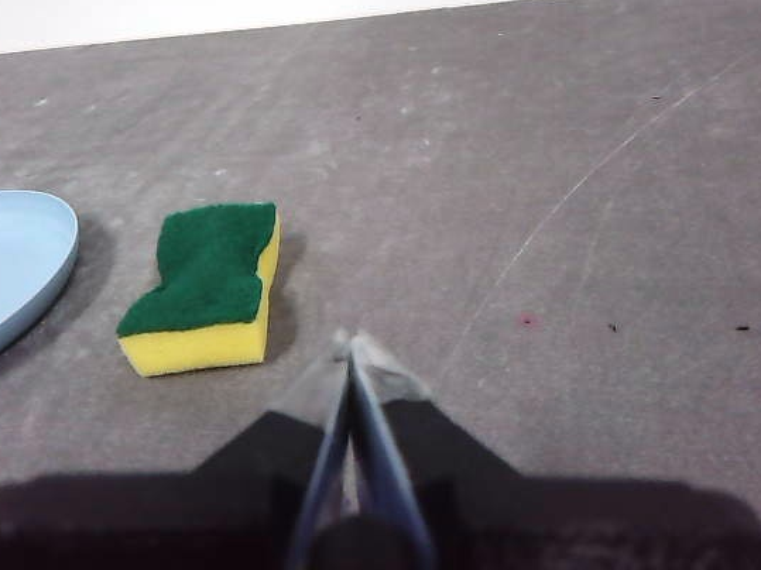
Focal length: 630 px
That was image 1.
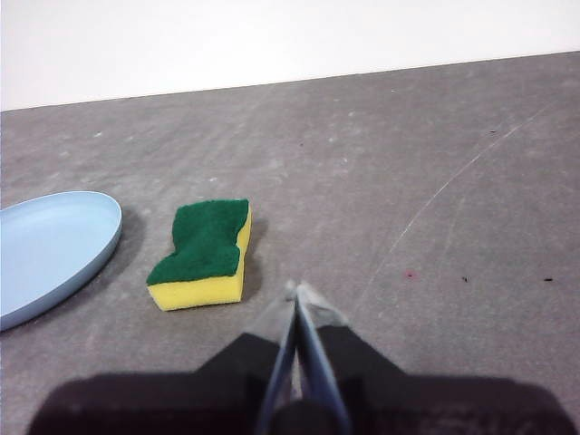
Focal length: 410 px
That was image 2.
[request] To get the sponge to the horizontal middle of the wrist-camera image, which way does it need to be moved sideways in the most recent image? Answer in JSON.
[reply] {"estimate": "right"}
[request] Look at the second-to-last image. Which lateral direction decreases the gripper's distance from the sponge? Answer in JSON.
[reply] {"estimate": "left"}
